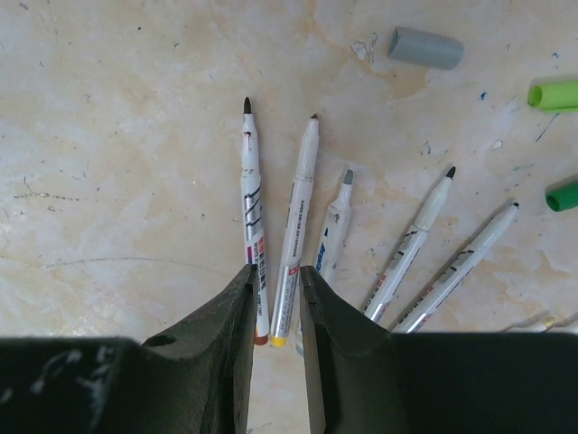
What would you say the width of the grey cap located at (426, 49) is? approx. 1.3 centimeters
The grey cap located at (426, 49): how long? approx. 3.1 centimeters
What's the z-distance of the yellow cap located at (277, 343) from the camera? approx. 20.3 centimeters
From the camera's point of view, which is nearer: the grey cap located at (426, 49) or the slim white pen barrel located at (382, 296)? the grey cap
